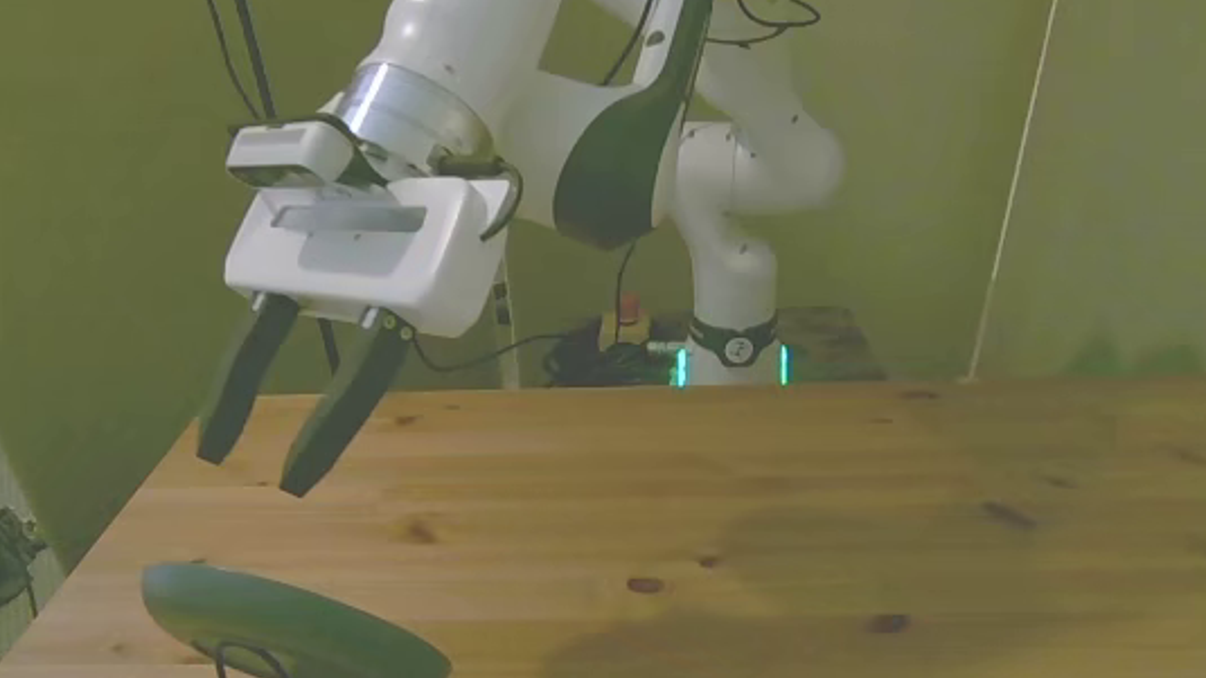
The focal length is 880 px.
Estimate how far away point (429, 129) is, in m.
0.461
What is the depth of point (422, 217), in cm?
43.9
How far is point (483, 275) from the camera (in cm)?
43.2
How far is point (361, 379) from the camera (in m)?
0.439
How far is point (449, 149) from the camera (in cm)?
46.9
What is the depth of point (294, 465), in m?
0.430
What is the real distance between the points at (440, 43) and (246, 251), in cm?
16.5
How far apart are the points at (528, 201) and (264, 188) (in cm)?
16.0
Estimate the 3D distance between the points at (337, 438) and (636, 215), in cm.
23.8
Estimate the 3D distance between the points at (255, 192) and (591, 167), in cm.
20.2
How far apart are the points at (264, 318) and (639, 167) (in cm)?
23.8
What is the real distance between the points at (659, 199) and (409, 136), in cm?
17.0
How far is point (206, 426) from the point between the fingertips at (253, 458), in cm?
4.2
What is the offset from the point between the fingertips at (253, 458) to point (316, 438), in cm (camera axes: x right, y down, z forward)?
4.4, -1.0, -3.1
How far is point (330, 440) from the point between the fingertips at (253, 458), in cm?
5.5
